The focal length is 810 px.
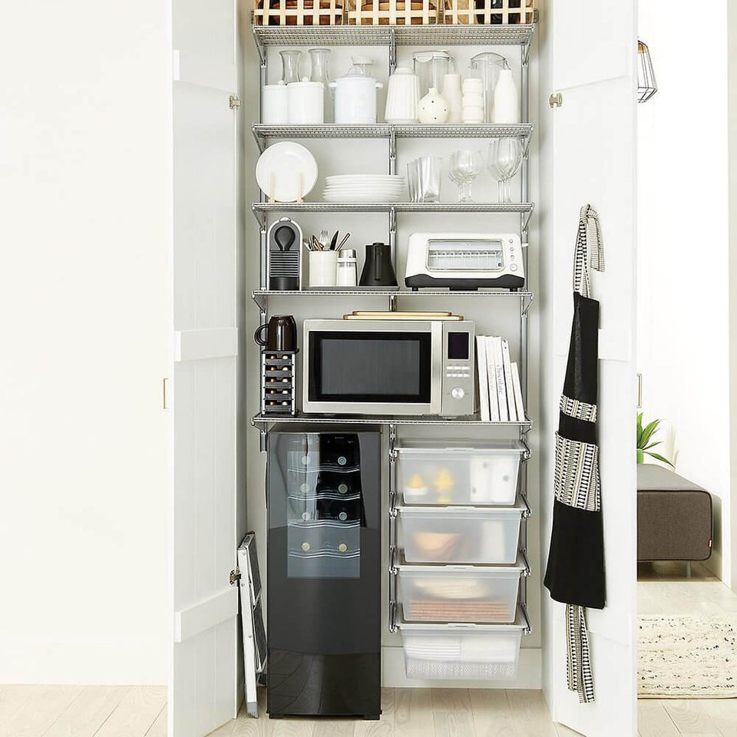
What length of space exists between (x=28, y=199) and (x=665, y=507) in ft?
10.1

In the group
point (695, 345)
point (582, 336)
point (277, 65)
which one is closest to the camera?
point (582, 336)

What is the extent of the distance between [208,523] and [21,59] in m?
1.81

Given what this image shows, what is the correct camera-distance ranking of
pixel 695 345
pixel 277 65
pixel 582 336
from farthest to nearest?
pixel 695 345 > pixel 277 65 > pixel 582 336

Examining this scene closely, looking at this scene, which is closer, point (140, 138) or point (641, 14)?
point (140, 138)

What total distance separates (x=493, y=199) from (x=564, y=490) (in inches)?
42.2

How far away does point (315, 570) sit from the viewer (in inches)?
107

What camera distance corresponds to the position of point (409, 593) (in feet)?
8.95

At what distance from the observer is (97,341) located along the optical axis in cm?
296

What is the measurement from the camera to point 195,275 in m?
2.52

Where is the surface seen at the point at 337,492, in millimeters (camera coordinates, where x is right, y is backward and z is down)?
(-104, -2701, 413)

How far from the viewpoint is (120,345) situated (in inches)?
117

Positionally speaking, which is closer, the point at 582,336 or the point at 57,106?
the point at 582,336

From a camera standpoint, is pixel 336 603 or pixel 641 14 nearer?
pixel 336 603

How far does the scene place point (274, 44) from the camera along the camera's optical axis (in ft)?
9.44

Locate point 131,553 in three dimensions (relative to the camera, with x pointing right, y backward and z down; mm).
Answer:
(-867, -2969, 676)

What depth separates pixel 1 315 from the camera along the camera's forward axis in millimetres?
2977

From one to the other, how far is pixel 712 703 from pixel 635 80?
2.08m

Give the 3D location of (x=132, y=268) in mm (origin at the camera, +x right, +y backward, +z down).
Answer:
(-857, -2943, -364)

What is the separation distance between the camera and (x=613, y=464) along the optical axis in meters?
2.45

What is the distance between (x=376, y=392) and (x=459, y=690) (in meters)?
1.16

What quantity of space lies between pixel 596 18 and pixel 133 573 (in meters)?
2.44

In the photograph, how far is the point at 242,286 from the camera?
2.91 m
